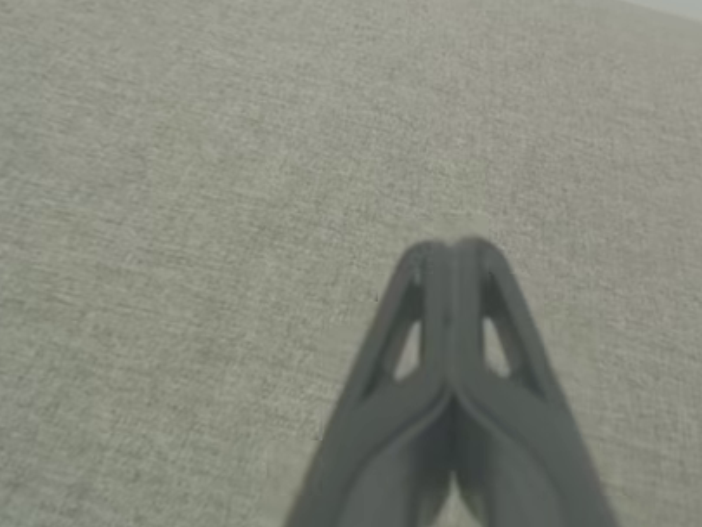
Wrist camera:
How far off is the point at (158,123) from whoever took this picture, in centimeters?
Close to 28.1 cm.
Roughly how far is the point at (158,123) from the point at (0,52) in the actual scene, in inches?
Straight line: 2.5 in.
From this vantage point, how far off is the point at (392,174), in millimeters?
The point at (392,174) sits about 280 mm away.
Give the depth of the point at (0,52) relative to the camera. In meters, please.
The depth is 0.298 m.
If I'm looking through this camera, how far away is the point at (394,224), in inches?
Around 10.4 in.
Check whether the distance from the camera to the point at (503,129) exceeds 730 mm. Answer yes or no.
no
